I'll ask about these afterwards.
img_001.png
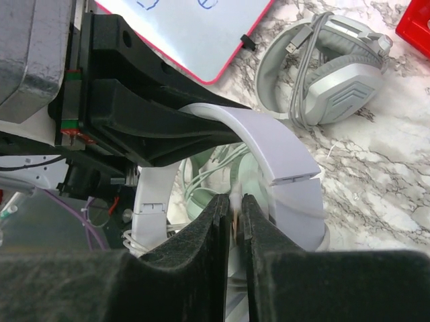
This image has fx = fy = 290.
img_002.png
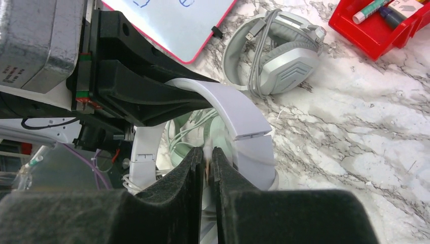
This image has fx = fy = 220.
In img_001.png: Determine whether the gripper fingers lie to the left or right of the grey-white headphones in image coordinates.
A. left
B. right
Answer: A
